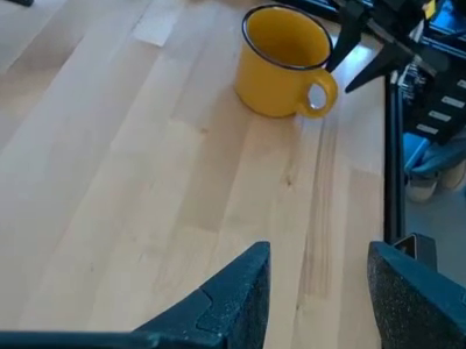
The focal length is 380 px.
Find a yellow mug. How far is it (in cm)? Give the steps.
Position in the image: (286, 50)
Opposite edges: (286, 6), (286, 115)
Span in pixels = 115 - 6 = 109 px
Physical span ≈ 13.7 cm
Distance from the camera = focal length · physical span / span in pixels = 380 · 13.7 / 109 = 47.8 cm
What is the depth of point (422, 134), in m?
0.826
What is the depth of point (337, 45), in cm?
45.8
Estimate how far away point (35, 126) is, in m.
0.408
